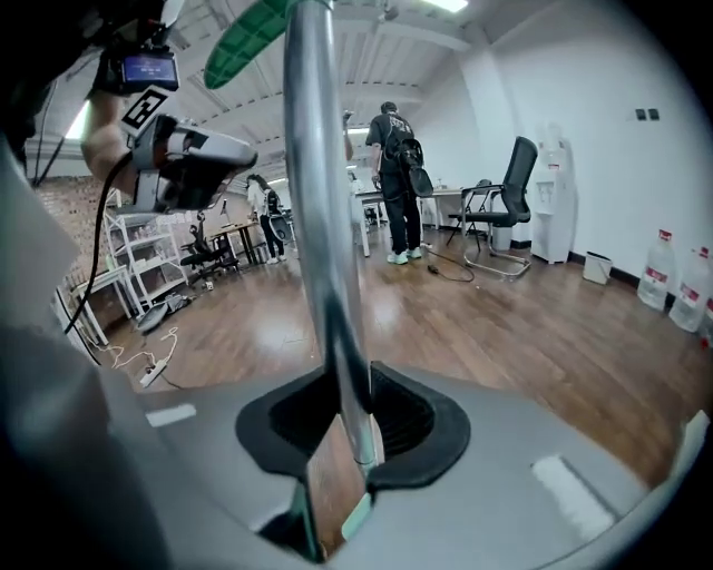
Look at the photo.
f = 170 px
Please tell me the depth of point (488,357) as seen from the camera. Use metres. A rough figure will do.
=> About 0.49 m.
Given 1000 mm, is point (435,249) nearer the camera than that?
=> no
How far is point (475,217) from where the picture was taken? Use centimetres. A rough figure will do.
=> Roughly 106 cm.
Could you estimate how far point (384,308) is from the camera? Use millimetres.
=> Roughly 926 mm.
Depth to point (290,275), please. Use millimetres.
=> 1785 mm or so.
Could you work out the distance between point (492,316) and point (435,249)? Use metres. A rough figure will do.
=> That's roughly 1.29 m.
